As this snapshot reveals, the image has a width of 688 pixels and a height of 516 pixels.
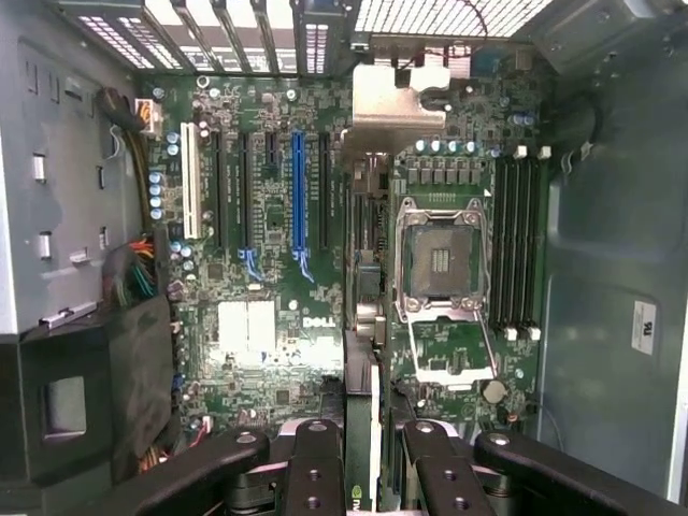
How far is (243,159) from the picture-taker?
0.32 metres

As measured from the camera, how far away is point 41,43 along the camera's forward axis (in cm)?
20.8

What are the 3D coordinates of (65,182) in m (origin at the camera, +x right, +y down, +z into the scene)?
(-0.152, -0.044, 0.229)

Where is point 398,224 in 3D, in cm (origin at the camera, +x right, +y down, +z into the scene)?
(4.4, -3.1, 34.2)

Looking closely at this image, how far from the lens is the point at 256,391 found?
351 millimetres

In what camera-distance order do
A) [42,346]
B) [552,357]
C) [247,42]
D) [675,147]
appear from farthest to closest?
[552,357] > [247,42] > [675,147] > [42,346]

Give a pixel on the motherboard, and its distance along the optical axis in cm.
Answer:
(258, 321), 33.9 cm

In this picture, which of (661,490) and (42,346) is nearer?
(42,346)

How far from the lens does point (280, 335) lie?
34.6 cm

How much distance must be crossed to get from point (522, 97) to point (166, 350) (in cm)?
34.1

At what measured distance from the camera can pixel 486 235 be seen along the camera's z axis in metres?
0.35

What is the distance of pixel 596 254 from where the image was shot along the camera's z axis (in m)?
0.29

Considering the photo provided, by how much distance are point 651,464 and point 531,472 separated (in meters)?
0.21

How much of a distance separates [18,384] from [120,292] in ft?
0.28

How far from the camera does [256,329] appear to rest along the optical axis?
33.9 centimetres

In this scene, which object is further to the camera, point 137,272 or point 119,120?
point 137,272

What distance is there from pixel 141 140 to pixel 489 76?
27.3 cm

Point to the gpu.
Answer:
(369, 321)

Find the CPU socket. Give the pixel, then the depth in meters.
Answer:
(441,258), 0.348 meters

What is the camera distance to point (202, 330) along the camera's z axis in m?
0.34
